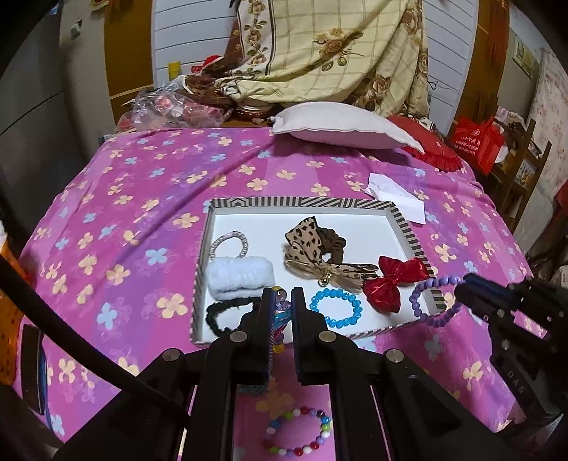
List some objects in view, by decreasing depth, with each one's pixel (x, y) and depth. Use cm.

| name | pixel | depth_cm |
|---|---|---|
| white pillow | [333, 123] | 46.1 |
| white paper | [381, 187] | 44.5 |
| white striped box | [371, 229] | 37.0 |
| blue beaded bracelet | [332, 293] | 27.6 |
| red bow | [382, 293] | 27.0 |
| black hair tie | [215, 309] | 23.6 |

